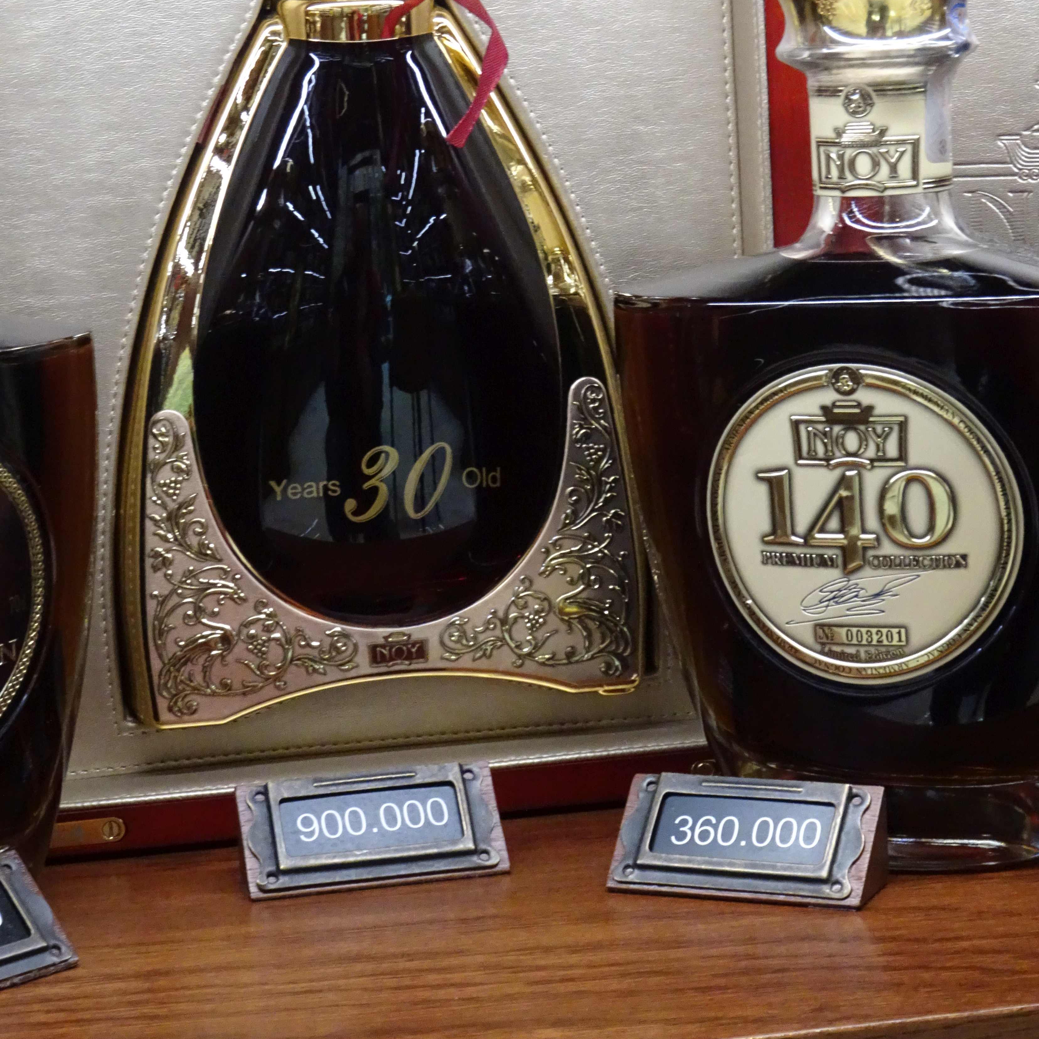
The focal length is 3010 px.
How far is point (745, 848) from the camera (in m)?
0.818
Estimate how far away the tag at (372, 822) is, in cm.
85.8
